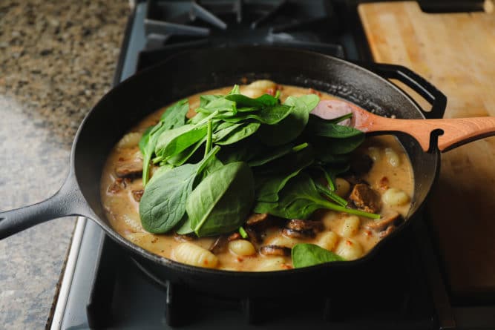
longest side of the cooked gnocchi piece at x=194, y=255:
1.4 inches
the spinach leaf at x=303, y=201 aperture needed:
1.5 inches
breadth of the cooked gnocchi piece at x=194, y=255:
0.6 inches
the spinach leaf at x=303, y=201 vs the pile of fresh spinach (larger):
the pile of fresh spinach
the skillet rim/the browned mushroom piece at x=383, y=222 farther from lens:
the browned mushroom piece
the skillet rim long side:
10.5 inches
